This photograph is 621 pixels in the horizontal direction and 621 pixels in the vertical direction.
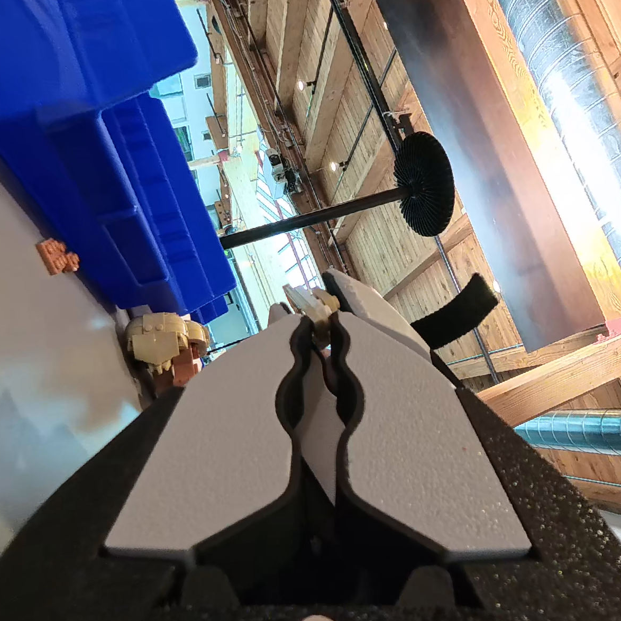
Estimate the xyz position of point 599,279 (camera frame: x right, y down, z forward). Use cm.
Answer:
(155.0, -14.6, 226.4)

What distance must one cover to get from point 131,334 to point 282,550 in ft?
0.958

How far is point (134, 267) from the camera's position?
0.983ft

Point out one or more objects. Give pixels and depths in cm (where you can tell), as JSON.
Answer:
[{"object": "blue bins", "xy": [79, 76], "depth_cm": 20.9}, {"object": "small tan lego assembly", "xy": [316, 306]}]

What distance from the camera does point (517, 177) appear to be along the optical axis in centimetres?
244.5

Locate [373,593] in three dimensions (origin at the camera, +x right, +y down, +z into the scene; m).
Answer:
(0.027, 0.121, 0.168)

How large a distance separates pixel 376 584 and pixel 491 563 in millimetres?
131

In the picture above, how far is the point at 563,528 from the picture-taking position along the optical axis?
62 mm

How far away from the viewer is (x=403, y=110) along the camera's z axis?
165.97 inches

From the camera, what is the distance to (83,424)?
0.610ft

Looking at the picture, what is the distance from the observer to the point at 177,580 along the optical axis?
57mm

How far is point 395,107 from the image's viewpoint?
4.503 metres

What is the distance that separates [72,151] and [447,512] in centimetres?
22.4

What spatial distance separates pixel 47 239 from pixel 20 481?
151 mm

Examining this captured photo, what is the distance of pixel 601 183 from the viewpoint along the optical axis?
72.91 inches
